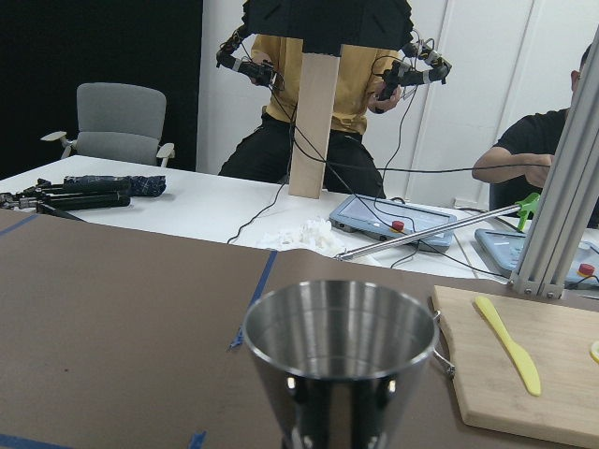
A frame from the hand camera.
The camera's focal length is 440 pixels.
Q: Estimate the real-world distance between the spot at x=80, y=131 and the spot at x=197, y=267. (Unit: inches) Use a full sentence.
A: The actual distance between the spot at x=80, y=131 and the spot at x=197, y=267 is close to 79.6 in.
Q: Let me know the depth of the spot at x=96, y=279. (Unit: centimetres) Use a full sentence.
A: In camera coordinates, the spot at x=96, y=279 has a depth of 56.2 cm.
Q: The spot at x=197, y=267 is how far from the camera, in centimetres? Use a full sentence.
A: From the lens, the spot at x=197, y=267 is about 61.9 cm away.
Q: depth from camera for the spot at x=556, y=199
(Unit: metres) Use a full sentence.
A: Relative to the camera, the spot at x=556, y=199 sits at a depth of 0.586 m.
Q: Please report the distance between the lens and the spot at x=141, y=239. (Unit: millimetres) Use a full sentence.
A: The distance from the camera to the spot at x=141, y=239 is 678 mm.
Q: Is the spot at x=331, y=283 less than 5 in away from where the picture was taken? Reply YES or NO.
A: NO
